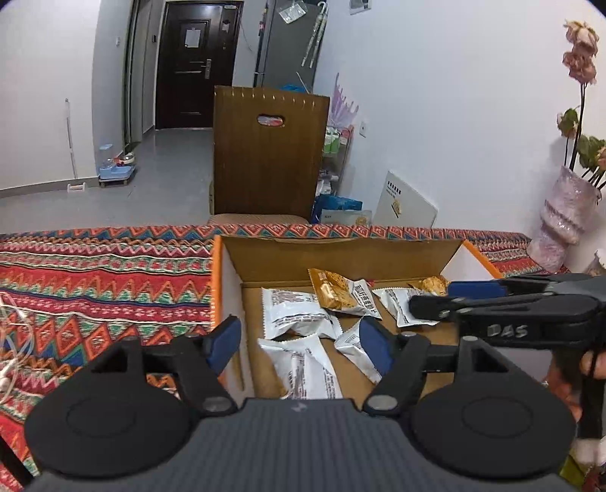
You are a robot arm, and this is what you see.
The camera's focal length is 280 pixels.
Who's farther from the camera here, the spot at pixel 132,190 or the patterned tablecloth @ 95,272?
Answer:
spot at pixel 132,190
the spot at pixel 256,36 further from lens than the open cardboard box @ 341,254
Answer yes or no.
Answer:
Yes.
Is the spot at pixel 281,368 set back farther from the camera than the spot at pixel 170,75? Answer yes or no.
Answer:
No.
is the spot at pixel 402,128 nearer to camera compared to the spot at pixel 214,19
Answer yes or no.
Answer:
Yes.
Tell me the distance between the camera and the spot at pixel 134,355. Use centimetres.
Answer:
8
